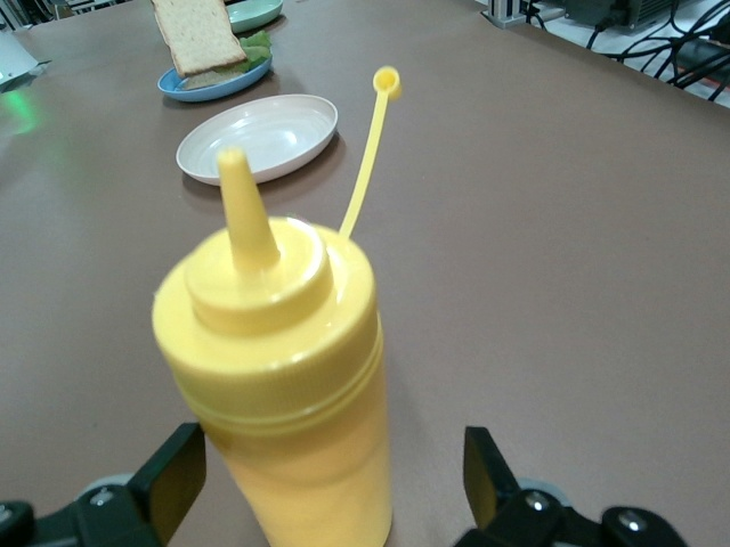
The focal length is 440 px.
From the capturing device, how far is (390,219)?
0.40 metres

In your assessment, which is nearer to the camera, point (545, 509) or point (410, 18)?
point (545, 509)

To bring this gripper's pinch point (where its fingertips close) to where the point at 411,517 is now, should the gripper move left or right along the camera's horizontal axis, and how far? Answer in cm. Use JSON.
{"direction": "right", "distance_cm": 3.3}

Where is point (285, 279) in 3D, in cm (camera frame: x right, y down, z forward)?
(-2.1, 0.1, 11.1)

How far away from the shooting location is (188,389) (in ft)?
0.38

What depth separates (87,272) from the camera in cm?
42.7

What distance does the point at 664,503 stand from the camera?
0.21 meters

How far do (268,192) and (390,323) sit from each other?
0.23 meters

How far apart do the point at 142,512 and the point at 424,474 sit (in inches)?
6.43

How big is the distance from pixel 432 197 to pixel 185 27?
53.5cm

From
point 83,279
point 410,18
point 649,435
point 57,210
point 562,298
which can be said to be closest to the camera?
point 649,435

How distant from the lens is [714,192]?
1.164 feet

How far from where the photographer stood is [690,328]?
0.27 m

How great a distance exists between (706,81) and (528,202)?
29.8cm

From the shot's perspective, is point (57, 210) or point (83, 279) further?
point (57, 210)

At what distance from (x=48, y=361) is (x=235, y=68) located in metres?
0.55

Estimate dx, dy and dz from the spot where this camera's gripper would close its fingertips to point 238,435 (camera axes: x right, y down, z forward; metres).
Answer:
(-0.024, -0.016, -0.044)

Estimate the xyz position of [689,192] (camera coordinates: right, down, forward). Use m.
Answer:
(0.265, -0.069, 0.360)

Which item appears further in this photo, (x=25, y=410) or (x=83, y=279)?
(x=83, y=279)

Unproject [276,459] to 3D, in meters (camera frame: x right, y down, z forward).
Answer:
(-0.027, 0.054, 0.128)

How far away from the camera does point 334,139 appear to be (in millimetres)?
528

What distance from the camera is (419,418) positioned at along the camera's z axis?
0.859 feet

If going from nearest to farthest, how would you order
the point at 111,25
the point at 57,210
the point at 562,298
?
the point at 562,298 < the point at 57,210 < the point at 111,25

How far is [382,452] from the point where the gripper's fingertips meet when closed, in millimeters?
18

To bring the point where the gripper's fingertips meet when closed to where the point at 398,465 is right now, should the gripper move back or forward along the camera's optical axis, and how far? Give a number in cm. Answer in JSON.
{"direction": "forward", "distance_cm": 8.0}

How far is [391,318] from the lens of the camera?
32.0 centimetres

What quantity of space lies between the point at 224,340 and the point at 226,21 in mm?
743
